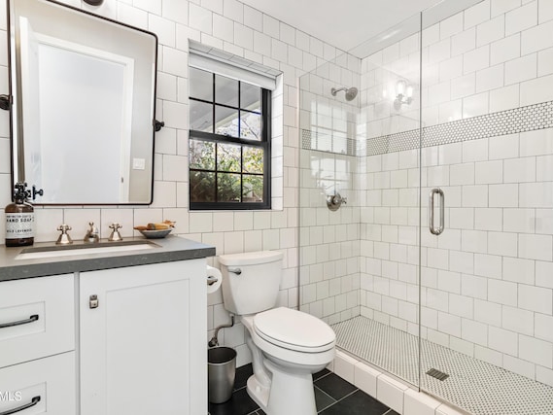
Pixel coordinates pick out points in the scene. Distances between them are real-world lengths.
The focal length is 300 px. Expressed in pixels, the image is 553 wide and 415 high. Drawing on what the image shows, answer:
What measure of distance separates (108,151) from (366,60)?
2.08 metres

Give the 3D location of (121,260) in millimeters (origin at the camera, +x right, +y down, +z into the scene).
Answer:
(-534, 184, 1010)

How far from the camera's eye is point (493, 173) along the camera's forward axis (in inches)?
77.9

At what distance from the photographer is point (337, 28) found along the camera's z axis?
2314mm

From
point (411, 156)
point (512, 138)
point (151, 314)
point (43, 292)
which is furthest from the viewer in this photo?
point (411, 156)

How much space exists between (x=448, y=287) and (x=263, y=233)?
136 cm

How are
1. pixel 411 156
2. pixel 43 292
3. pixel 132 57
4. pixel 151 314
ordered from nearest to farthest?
pixel 43 292 → pixel 151 314 → pixel 132 57 → pixel 411 156

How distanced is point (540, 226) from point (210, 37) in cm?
225

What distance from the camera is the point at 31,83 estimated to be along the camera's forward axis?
128 centimetres

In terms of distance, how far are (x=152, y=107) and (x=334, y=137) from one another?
4.69 ft

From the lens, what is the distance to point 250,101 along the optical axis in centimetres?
224

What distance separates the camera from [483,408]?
1516 mm

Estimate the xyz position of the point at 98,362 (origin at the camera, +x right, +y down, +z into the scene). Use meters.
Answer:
(-0.60, 0.52, 0.98)

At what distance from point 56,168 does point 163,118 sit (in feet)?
1.94

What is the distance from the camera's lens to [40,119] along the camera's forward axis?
1.31 m

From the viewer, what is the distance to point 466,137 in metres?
2.09

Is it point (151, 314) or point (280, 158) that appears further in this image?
point (280, 158)

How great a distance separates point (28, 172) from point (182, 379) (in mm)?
1119

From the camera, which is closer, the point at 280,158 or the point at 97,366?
the point at 97,366

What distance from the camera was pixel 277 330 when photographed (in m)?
1.49

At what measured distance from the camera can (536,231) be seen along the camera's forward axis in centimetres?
181

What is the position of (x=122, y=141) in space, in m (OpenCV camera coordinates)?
(-0.80, -0.34, 1.53)

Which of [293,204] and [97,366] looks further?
[293,204]
